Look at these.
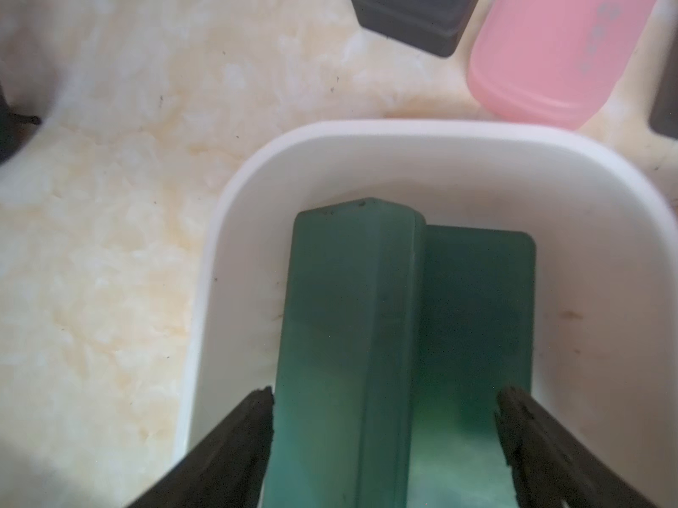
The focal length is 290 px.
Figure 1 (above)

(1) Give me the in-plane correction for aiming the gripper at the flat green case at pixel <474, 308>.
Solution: 0.035 m right / 0.011 m up
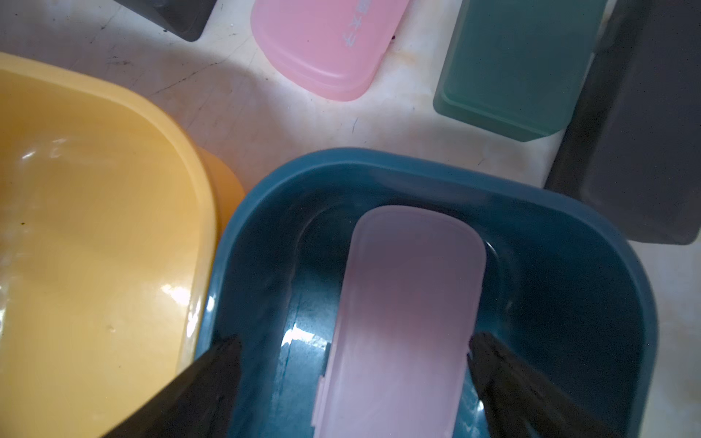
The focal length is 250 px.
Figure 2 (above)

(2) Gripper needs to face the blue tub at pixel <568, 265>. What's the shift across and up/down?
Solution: 0.099 m right / 0.015 m up
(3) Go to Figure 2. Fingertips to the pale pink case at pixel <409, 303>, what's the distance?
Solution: 0.053 m
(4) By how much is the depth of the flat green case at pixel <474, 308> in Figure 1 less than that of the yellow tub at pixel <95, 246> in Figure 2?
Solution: 0.031 m
